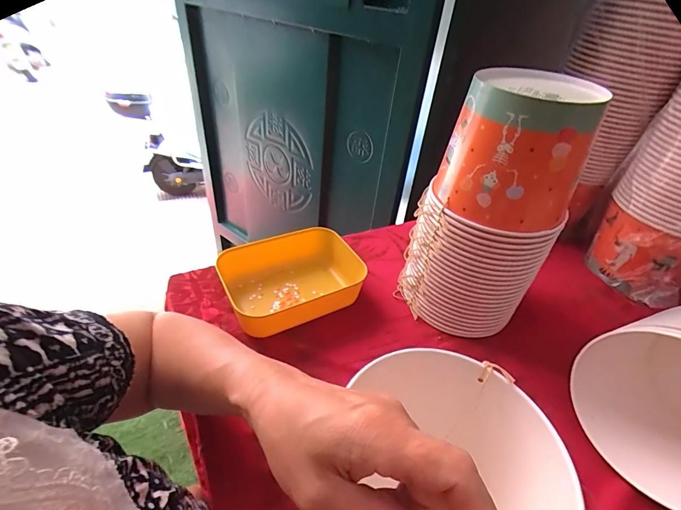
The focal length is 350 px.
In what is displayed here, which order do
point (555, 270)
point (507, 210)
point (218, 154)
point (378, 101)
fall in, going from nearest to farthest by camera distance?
point (507, 210) < point (555, 270) < point (378, 101) < point (218, 154)

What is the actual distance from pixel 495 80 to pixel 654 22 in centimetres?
30.9

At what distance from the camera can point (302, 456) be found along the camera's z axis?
17.5 centimetres

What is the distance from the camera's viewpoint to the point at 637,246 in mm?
553

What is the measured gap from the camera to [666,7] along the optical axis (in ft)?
1.548

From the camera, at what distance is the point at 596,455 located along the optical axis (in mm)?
376

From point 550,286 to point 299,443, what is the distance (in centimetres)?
54.8

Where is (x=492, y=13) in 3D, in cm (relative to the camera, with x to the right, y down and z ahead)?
(25.9, -41.4, 60.0)

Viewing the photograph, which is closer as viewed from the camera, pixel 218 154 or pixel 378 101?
pixel 378 101

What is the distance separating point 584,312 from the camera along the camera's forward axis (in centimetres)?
55.3

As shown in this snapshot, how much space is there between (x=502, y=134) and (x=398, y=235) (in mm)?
348

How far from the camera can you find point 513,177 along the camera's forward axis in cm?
35.7

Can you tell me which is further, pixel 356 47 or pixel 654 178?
pixel 356 47

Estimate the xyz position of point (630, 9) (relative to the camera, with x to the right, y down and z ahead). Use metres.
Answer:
(0.409, -0.346, 0.495)

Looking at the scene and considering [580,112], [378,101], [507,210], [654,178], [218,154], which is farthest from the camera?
[218,154]

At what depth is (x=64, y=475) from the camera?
17.9 centimetres

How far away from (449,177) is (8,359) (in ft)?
1.369

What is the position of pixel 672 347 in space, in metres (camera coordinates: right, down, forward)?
(0.394, 0.110, 0.417)

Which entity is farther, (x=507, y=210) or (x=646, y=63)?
(x=646, y=63)

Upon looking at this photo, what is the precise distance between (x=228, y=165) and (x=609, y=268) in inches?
41.04

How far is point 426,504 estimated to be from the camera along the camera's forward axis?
0.175 meters

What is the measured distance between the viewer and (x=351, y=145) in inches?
30.70

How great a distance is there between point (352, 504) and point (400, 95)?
2.040ft
